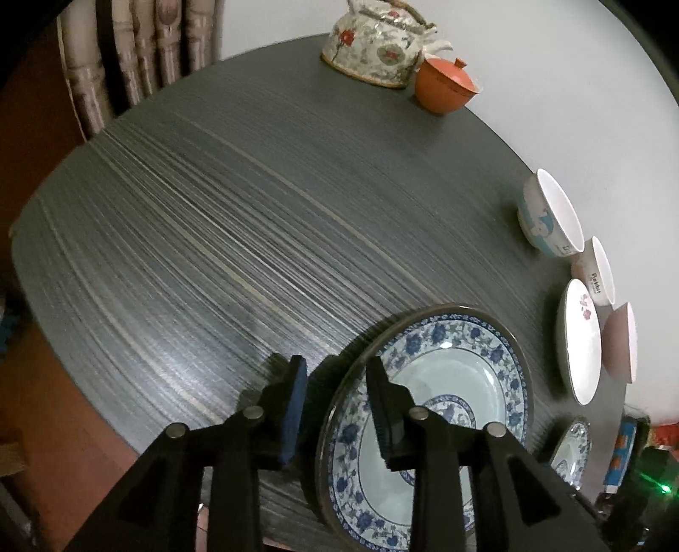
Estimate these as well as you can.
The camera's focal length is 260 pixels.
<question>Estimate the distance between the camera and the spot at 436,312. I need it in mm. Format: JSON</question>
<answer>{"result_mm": 167}</answer>
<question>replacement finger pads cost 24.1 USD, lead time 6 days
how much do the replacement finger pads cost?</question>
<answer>24.1 USD</answer>
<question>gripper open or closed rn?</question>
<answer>Open</answer>
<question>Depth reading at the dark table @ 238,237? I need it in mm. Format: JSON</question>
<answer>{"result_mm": 165}</answer>
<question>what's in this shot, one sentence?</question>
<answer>A black two-finger gripper is over a dark table holding plates, bowls, an orange lidded cup and a teapot next to a white wall.</answer>
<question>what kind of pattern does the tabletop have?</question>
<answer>Streaky lines, like wood grain</answer>
